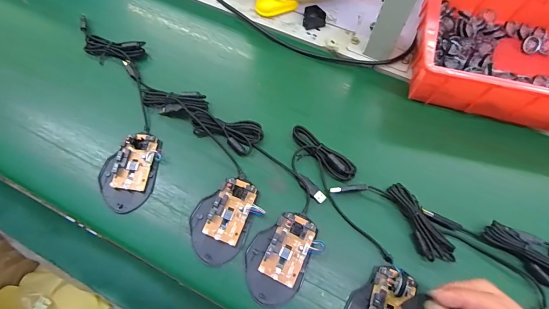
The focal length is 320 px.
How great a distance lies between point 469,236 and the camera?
41.1 centimetres

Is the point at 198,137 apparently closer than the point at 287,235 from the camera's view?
No

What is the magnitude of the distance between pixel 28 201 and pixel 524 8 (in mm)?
763

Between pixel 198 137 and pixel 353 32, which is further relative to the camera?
pixel 353 32

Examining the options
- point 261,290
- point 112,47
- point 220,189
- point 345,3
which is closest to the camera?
point 261,290

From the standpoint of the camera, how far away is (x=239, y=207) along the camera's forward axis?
15.83 inches

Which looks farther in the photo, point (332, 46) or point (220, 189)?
point (332, 46)

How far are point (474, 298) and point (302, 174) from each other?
21.9 centimetres

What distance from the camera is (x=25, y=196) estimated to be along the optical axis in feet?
1.359

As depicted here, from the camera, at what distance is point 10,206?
0.420 meters

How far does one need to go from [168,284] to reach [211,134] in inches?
7.76

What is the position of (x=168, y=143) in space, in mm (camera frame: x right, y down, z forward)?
(-151, -16, 447)

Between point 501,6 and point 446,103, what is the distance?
0.624ft

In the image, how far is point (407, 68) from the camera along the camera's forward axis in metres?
0.502

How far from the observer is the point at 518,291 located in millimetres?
385

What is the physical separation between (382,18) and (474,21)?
0.573ft

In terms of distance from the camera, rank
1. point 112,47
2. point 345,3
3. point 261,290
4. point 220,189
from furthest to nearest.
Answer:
1. point 345,3
2. point 112,47
3. point 220,189
4. point 261,290

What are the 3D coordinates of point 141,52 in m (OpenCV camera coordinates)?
(-0.210, -0.160, 0.492)

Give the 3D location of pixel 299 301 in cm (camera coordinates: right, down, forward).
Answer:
(2.8, 16.9, 37.1)

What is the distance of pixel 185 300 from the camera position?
37.4 cm

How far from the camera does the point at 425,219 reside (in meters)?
0.395

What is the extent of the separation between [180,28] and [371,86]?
332 mm

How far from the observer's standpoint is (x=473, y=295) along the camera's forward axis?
27.3cm
